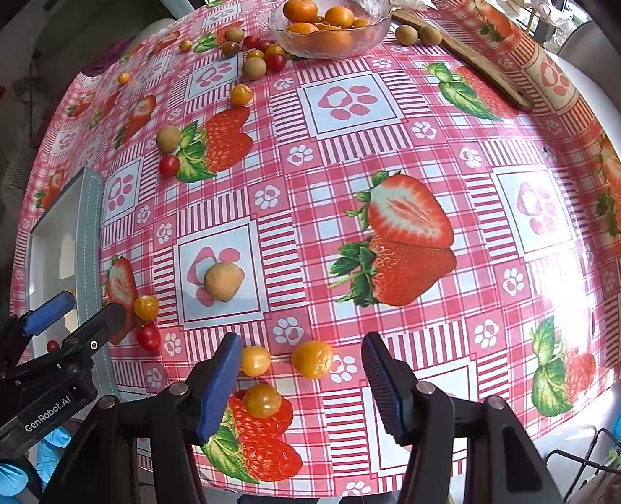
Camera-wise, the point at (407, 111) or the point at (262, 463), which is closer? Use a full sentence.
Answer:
Between the point at (407, 111) and the point at (262, 463), the lens is nearest to the point at (262, 463).
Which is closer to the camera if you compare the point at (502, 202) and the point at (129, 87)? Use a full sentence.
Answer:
Weighing the point at (502, 202) against the point at (129, 87) for camera distance, the nearer is the point at (502, 202).
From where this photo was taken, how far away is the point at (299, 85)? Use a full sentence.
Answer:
The point at (299, 85) is at a depth of 20.3 cm.
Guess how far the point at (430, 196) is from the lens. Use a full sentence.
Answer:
The camera is separated from the point at (430, 196) by 15.7 cm.
